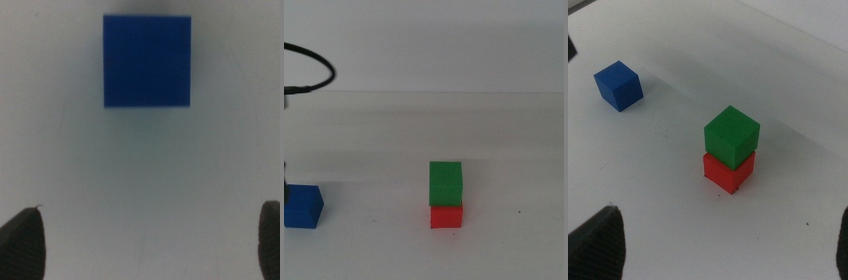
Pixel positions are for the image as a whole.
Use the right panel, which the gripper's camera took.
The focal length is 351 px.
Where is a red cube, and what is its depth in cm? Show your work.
Location: (728, 172)
Opposite edges: (704, 173), (752, 172)
Size in pixels = sqrt((752 - 704)^2 + (173 - 172)^2) = 48 px
Real size: about 6.5 cm
Depth = focal length * real size / size in pixels = 351 * 6.5 / 48 = 47.5 cm
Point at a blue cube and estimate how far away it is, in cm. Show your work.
Location: (618, 85)
Opposite edges: (608, 66), (630, 105)
Size in pixels = sqrt((630 - 608)^2 + (105 - 66)^2) = 45 px
Real size: about 7.0 cm
Depth = focal length * real size / size in pixels = 351 * 7.0 / 45 = 54.6 cm
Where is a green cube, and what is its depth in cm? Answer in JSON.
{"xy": [732, 135], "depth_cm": 40.5}
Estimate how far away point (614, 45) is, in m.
0.674
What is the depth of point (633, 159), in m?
0.514
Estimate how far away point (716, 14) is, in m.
0.734
